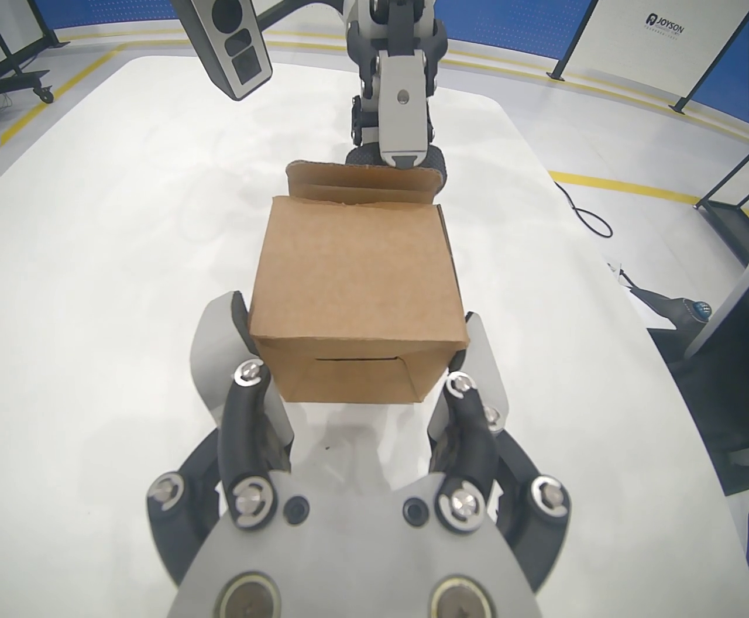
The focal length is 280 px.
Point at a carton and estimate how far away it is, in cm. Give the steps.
Location: (357, 280)
Edges: (252, 297), (462, 307)
Span in the image = sqrt((462 - 252)^2 + (307 - 297)^2) = 210 px
Real span ≈ 7.7 cm
Distance = focal length * real span / span in the image = 280 * 7.7 / 210 = 10.3 cm
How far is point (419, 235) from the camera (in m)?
0.123
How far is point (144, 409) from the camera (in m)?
0.149
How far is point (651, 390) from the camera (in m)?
0.194
